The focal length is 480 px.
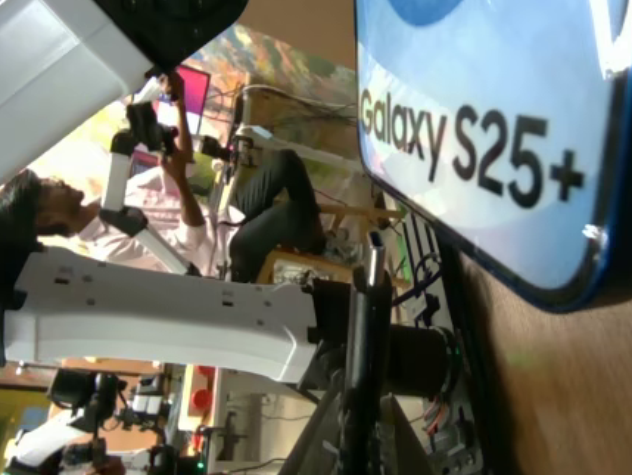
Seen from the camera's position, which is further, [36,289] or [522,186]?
[36,289]

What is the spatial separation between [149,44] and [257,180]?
5.827ft

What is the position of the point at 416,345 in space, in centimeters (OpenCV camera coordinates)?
(8.7, 9.4, 40.7)

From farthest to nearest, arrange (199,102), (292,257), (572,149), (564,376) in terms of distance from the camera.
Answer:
(199,102)
(292,257)
(564,376)
(572,149)

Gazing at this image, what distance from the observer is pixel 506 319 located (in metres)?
0.404

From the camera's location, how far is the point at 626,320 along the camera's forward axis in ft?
0.970

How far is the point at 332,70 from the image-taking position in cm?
255.4

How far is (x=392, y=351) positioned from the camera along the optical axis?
39.8 centimetres

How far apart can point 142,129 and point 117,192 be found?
8.04 inches

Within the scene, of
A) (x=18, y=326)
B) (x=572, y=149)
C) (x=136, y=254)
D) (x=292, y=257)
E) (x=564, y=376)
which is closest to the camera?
(x=572, y=149)

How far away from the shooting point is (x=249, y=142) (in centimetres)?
215.7

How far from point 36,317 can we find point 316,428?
0.943 ft

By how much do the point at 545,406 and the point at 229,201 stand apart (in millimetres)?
1855

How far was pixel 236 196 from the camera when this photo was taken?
2.086 m

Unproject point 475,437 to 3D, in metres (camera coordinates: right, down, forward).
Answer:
(0.129, 0.162, 0.373)

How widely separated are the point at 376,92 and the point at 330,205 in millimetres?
2116

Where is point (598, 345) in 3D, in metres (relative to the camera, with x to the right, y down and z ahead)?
(0.197, 0.075, 0.312)

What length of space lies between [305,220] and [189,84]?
1.004m

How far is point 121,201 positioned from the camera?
149.4 centimetres

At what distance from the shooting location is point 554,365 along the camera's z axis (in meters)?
0.345

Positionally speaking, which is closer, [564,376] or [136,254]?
[564,376]

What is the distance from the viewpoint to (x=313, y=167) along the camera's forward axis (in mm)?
2543

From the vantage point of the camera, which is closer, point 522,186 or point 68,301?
point 522,186
